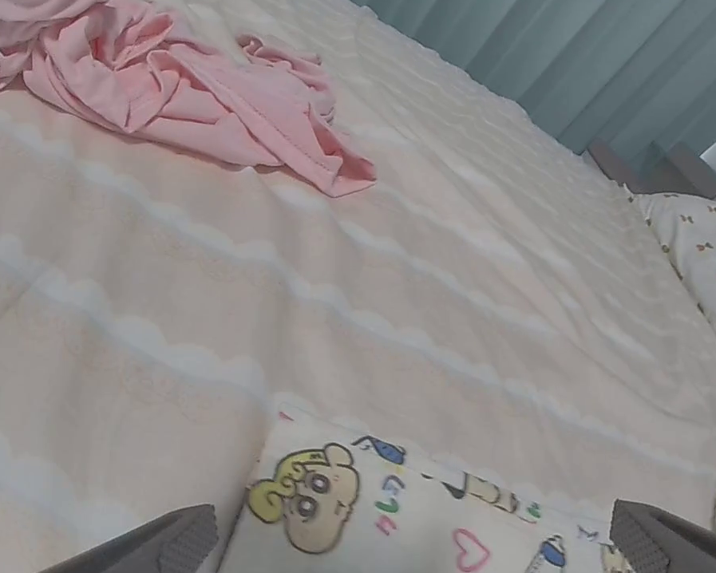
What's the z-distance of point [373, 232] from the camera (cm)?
It's about 30.7 centimeters away.

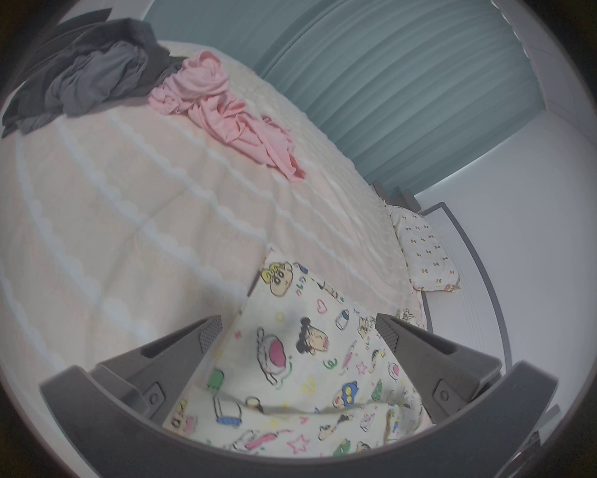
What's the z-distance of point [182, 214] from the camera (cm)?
It's about 15.1 centimeters away.

